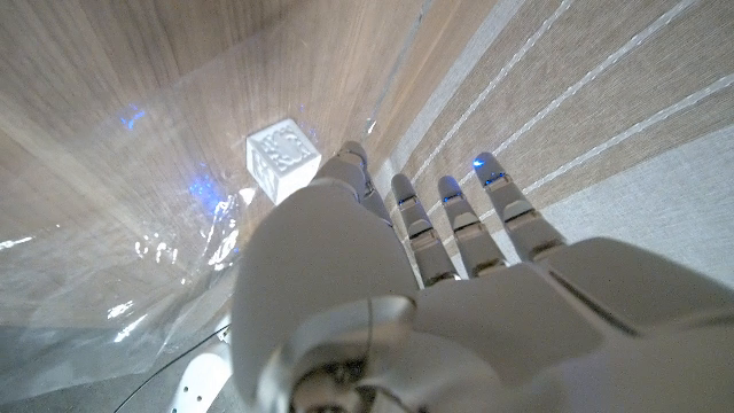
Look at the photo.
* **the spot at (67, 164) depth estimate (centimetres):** 14.7
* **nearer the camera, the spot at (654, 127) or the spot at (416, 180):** spot at (654, 127)
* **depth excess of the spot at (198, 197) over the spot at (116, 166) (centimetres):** 9.2
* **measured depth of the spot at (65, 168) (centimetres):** 14.8
